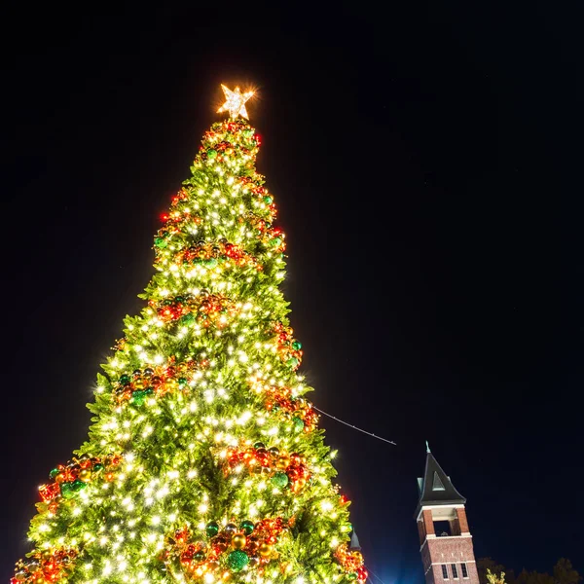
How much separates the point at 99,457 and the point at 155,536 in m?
0.90

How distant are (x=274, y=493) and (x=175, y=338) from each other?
6.55 ft

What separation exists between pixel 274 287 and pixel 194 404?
209 cm

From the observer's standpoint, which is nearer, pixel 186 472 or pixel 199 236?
pixel 186 472

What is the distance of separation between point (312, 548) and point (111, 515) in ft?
6.28

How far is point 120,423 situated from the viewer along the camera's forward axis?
14.7 feet

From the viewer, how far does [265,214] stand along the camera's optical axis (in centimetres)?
701

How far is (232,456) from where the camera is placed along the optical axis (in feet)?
13.8

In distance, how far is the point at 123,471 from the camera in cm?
421

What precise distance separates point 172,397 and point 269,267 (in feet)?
8.17

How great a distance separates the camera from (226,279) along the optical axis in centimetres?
566

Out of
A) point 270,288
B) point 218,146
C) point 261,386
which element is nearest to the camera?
point 261,386

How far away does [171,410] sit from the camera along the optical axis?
461 cm

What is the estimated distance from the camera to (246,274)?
5875 mm

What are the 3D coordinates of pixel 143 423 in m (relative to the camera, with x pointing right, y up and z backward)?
(-1.49, -1.32, -4.49)

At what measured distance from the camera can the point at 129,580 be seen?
3748 mm

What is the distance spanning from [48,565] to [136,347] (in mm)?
2148

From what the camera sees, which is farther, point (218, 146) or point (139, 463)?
point (218, 146)

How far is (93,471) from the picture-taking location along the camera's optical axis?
4066 millimetres

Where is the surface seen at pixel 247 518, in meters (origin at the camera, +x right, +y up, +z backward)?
(-0.41, -2.09, -4.13)

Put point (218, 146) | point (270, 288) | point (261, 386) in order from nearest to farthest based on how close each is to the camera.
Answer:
point (261, 386) < point (270, 288) < point (218, 146)

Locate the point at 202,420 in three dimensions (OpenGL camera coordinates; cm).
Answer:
(-90, -130, -453)
